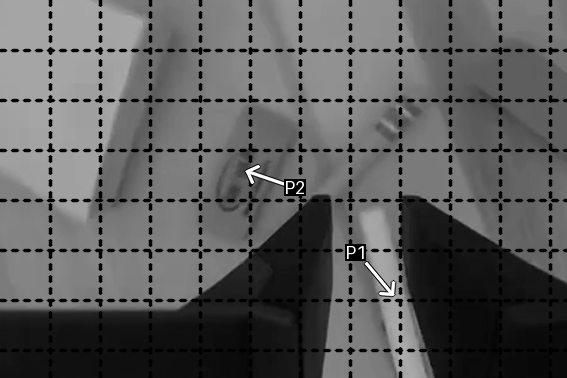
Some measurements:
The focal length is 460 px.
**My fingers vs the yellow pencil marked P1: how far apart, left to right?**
right by 0.012 m

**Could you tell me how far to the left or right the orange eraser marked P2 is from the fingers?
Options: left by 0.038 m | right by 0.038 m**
left by 0.038 m

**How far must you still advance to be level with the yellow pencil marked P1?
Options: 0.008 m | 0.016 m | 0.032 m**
0.032 m

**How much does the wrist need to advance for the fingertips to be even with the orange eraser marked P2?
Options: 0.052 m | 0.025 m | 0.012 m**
0.052 m

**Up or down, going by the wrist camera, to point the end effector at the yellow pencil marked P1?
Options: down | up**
down

